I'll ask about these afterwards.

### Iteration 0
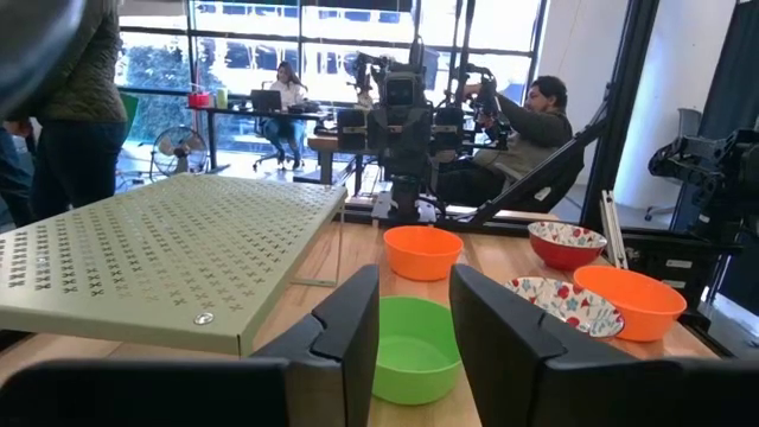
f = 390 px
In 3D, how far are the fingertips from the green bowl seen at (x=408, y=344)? 31.2 cm

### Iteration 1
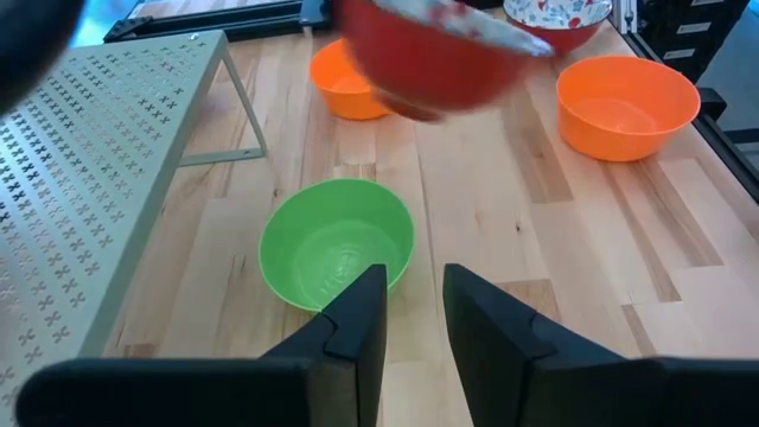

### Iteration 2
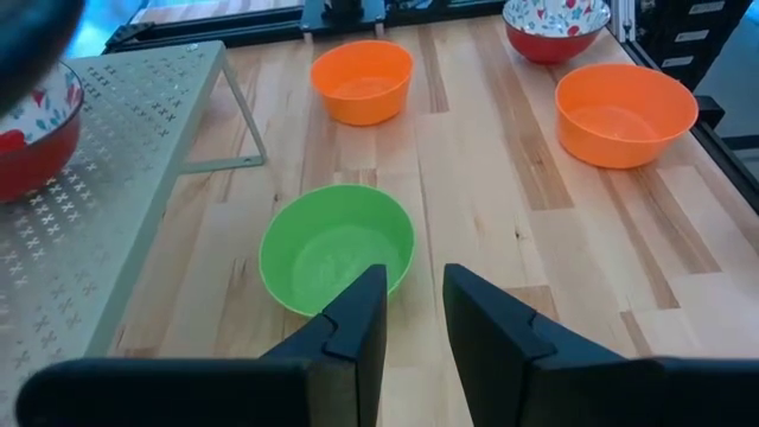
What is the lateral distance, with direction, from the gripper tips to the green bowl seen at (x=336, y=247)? 5.2 cm to the left

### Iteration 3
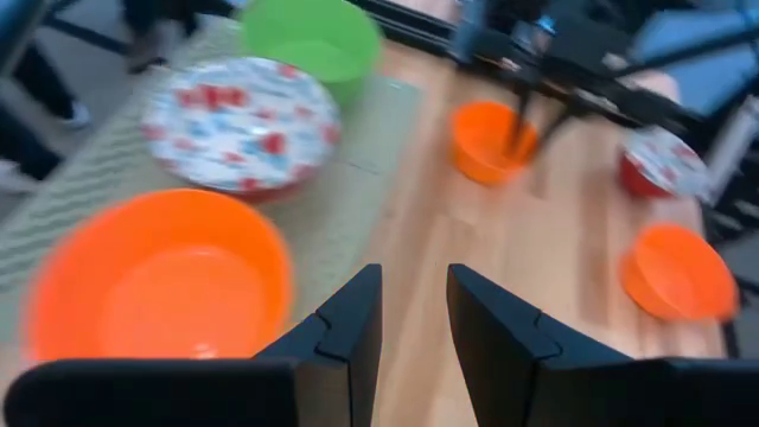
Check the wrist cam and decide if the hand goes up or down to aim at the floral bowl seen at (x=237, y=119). Up
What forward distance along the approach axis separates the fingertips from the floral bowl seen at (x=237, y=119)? 20.8 cm

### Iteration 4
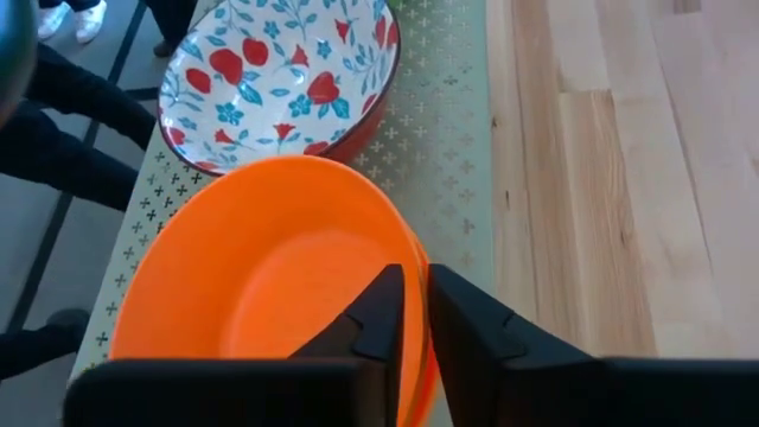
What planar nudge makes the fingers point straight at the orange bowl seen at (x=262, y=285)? 5.8 cm to the left / 2.2 cm down
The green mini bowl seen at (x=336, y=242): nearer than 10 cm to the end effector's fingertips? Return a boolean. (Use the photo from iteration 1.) False
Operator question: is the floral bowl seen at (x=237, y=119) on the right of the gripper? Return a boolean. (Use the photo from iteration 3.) False
